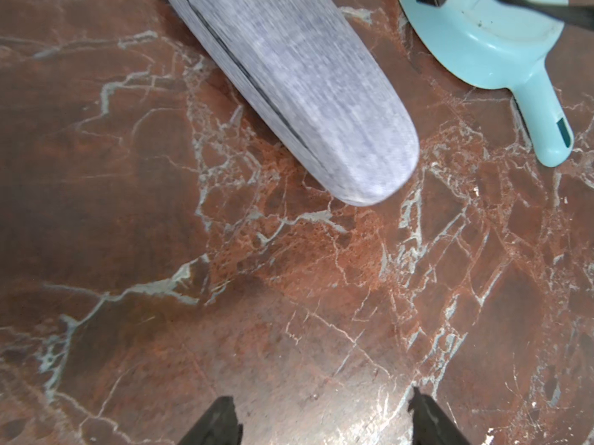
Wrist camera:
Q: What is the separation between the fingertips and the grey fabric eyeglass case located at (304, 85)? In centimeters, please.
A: Approximately 12.5 cm.
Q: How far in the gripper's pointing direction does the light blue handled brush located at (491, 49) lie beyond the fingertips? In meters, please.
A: Approximately 0.162 m.
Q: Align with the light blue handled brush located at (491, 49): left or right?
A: Right.
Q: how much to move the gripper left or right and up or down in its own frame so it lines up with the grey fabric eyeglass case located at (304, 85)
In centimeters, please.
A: Left: 0.8 cm, then up: 9.2 cm.
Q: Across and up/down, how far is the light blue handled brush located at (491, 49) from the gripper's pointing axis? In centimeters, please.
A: Right: 11.1 cm, then up: 11.3 cm.
